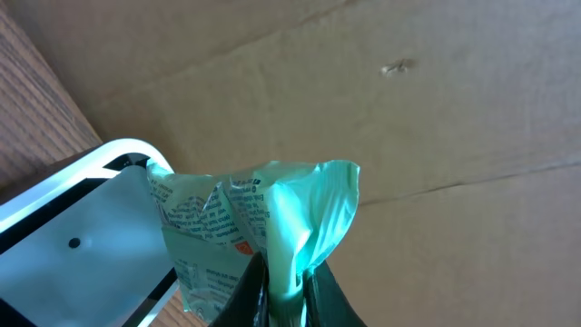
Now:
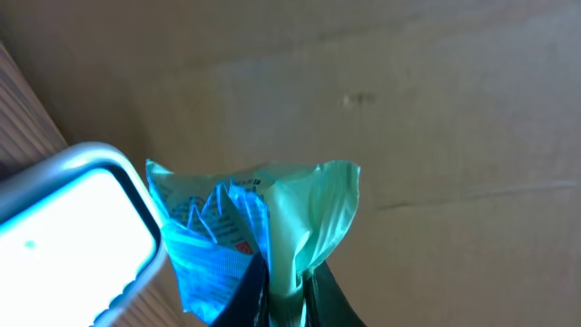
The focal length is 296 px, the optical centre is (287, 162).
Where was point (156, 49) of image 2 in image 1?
[180, 40]
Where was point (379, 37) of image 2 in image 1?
out of view
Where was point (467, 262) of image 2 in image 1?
[542, 246]
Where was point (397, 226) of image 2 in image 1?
[453, 209]
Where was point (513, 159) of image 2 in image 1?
out of view
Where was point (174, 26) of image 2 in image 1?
[196, 13]
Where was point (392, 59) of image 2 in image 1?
[435, 15]
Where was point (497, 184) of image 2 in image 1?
[577, 151]
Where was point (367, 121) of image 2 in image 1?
[410, 91]
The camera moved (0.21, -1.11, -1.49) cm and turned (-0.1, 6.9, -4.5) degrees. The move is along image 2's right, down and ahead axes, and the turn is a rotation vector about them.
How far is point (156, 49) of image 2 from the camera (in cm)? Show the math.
Match in image 1: (180, 40)
Lens distortion: small
Without the rotation = (180, 40) rotated by (0.1, -6.9, 4.5) degrees = (148, 23)
Parallax in y = 23 - 49 = -26 px
Pixels from centre = 23 - 162 = -139 px
Depth = (focal length * move down - pixels from centre * move ahead) / parallax = (296 * (-1.11) - (-139) * (-1.49)) / (-26) = (-328.56 - 207.11) / (-26) = -535.67 / (-26) = 20.6 cm
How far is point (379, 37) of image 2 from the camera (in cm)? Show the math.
Match in image 1: out of view, so can't triangulate
Depth ~ 18.9 cm
